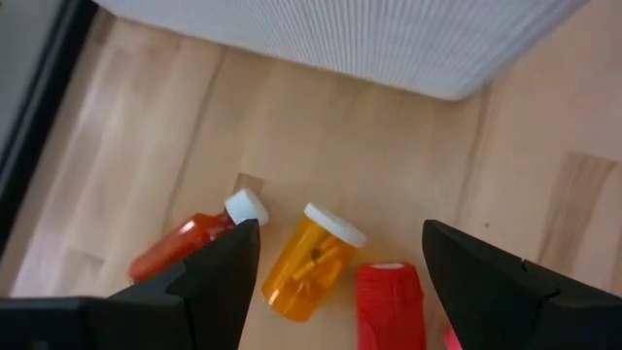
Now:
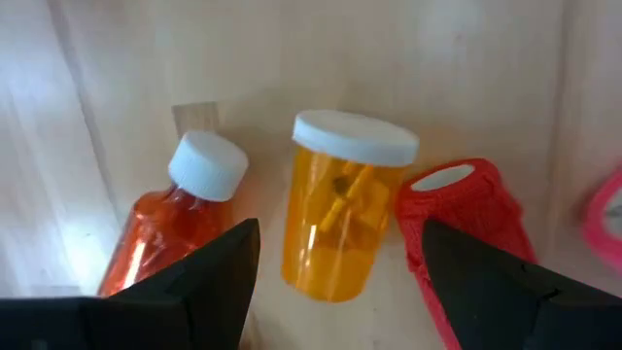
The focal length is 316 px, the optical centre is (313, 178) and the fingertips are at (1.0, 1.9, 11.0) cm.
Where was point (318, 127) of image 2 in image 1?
[320, 210]
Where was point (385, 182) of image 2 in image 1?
[341, 261]
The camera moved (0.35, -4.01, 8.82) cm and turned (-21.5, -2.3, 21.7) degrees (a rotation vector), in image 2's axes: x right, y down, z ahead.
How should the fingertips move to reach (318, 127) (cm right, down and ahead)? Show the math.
Match in image 1: (320, 210)
Lens distortion: small
With the camera's turn undone = (320, 210) rotated by (21.5, 2.3, -21.7) degrees = (322, 84)
Shift in y = 84 - 127 = -43 px
Pixels from centre = 84 - 178 = -94 px
Depth = (focal length * move down - pixels from centre * move ahead) / shift = (316 * (-4.01) - (-94) * 8.82) / (-43) = (-1267.16 - (-829.08)) / (-43) = -438.08 / (-43) = 10.2 cm
Right of the camera = (x - centre x) * depth / focal length = (318 - 313) * 10.2 / 316 = 0.2 cm
Down from the camera = (y - centre y) * depth / focal length = (127 - 178) * 10.2 / 316 = -1.6 cm
From the fingertips = (right, down, depth) - fingertips = (0.2, -1.6, 10.2) - (1.0, 1.9, 11.0) = (-0.8, -3.5, -0.8) cm
If I closed now, would that point be between the fingertips? no
